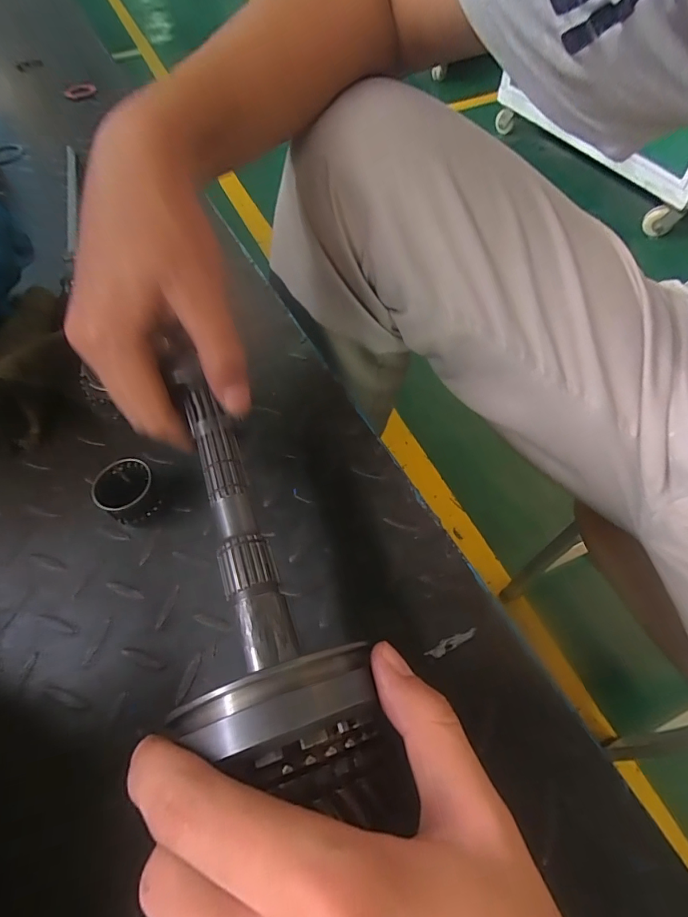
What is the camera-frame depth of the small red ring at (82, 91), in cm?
62.4
